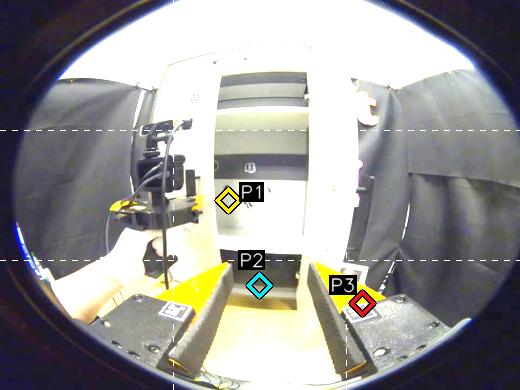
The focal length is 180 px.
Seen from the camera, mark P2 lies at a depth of 616 mm.
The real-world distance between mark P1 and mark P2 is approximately 470 mm.
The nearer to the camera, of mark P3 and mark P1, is mark P3.
